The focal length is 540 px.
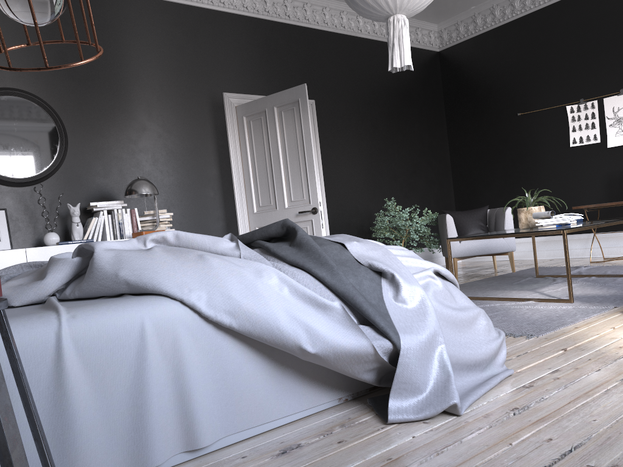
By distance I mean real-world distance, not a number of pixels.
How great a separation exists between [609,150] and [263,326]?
6.69 metres

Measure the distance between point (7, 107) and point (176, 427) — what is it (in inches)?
172

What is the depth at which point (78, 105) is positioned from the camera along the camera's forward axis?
17.8 ft

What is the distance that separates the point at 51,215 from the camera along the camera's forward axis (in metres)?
5.20

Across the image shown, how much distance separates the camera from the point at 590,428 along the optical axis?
177 centimetres

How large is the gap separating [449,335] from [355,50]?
6.35 metres

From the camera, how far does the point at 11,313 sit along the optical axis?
180cm

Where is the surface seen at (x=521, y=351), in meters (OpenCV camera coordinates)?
(1.10, 0.56, 2.83)

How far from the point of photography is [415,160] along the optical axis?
8478 millimetres

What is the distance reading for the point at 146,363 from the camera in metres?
1.77

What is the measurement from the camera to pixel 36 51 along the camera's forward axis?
5.20 metres

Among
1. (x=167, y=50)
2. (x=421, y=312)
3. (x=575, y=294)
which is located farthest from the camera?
(x=167, y=50)

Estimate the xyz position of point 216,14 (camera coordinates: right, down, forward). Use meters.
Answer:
(-1.13, -2.74, 6.43)

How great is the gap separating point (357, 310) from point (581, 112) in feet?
21.4

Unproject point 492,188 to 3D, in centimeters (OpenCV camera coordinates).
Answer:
(283, -88, 844)

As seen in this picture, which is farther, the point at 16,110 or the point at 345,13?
the point at 345,13

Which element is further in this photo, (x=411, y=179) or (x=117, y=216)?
(x=411, y=179)

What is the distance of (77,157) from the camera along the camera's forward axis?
5.38m

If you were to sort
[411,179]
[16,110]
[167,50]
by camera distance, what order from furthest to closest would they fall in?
[411,179] → [167,50] → [16,110]

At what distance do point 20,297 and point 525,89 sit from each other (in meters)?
7.60

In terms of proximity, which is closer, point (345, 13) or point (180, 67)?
point (180, 67)

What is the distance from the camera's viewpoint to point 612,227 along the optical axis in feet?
23.3

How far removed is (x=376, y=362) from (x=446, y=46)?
7913 mm
